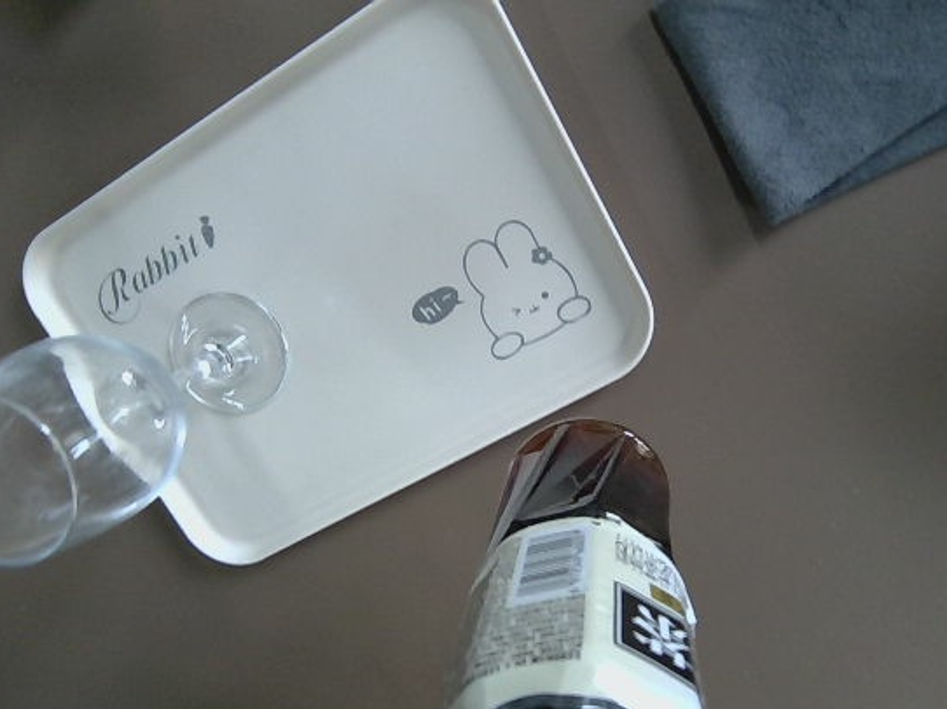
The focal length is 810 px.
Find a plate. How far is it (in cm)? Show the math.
Pixel: (366, 210)
Endpoints: (235, 97), (428, 473)
Span in pixels = sqrt((428 - 235)**2 + (473 - 97)**2) = 423 px
Physical span ~ 22.5 cm
Distance = focal length * physical span / span in pixels = 810 * 22.5 / 423 = 43.1 cm
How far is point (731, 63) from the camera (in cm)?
38.0
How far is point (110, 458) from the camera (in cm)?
29.9
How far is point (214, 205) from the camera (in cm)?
44.0
